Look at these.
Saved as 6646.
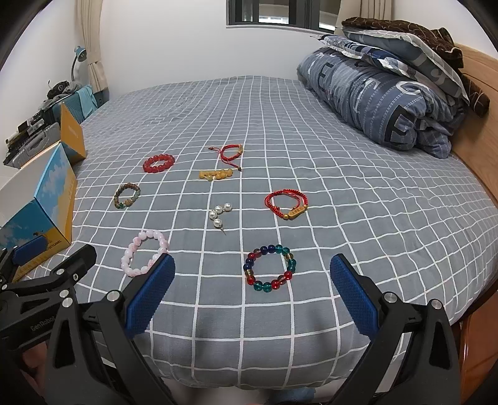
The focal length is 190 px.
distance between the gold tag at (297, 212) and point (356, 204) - 4.3 inches
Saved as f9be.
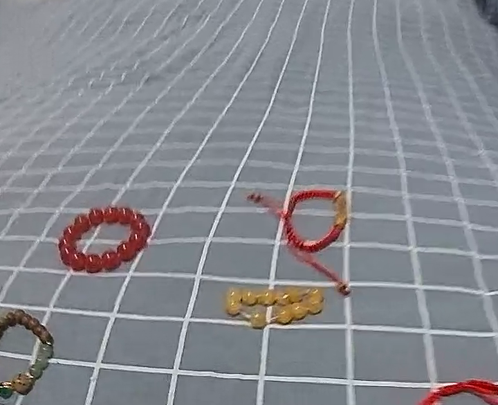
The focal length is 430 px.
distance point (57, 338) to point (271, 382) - 5.6 inches
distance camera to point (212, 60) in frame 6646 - 37.6 inches
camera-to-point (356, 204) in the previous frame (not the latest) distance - 11.3 inches
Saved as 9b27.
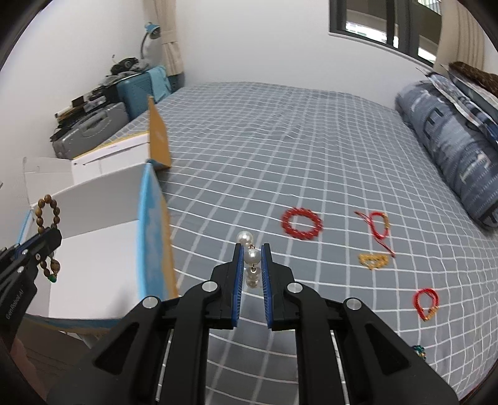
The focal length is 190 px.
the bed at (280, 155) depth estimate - 20.5 inches
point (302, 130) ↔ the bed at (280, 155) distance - 8.4 inches
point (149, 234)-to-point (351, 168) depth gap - 11.0 inches
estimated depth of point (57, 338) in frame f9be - 9.7 inches
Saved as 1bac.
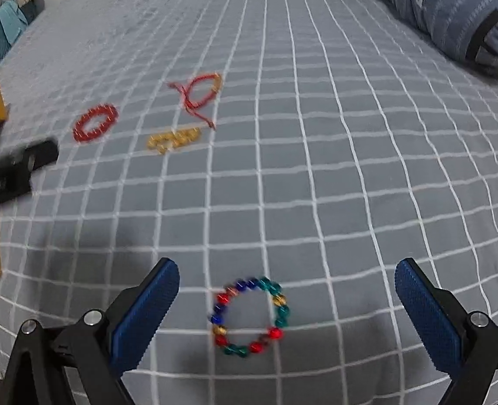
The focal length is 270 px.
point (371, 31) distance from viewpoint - 16.2 inches
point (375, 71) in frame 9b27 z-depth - 29.1 inches
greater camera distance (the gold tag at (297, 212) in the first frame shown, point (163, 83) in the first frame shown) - point (163, 83) in the first frame shown
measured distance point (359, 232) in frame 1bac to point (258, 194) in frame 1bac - 3.9 inches
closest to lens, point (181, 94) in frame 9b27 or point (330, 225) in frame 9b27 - point (330, 225) in frame 9b27
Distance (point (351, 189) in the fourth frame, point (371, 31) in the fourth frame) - 15.5 inches
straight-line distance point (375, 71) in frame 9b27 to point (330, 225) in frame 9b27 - 41.4 inches
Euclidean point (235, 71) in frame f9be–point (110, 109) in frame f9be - 7.6 inches
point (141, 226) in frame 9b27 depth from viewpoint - 7.3 inches
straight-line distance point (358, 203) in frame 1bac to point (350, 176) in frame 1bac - 1.2 inches
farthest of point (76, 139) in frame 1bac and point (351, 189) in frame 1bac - point (76, 139) in frame 1bac
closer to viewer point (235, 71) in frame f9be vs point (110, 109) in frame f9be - point (110, 109) in frame f9be
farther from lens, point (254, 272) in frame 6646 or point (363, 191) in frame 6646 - point (363, 191) in frame 6646
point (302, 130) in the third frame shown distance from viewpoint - 25.6 inches
